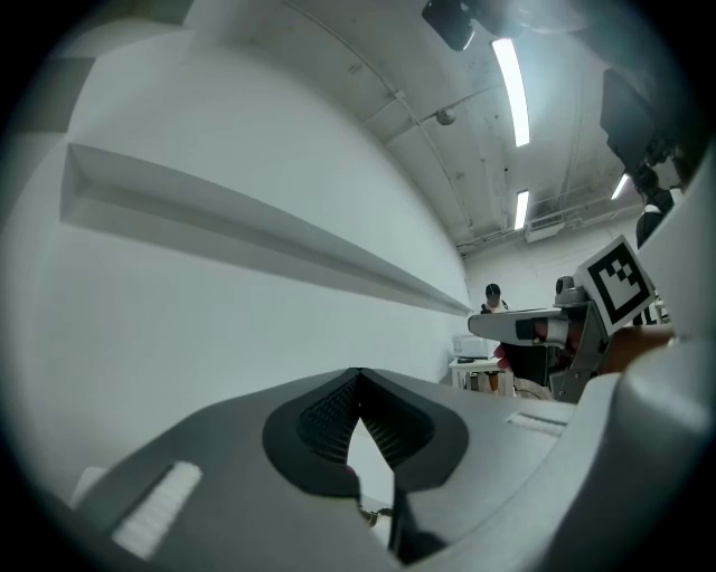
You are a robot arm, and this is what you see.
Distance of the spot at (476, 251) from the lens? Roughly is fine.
about 3.7 m
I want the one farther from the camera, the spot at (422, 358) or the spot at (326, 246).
the spot at (422, 358)
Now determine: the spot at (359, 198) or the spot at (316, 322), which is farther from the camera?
the spot at (359, 198)
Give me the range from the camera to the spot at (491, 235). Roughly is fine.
about 3.0 m
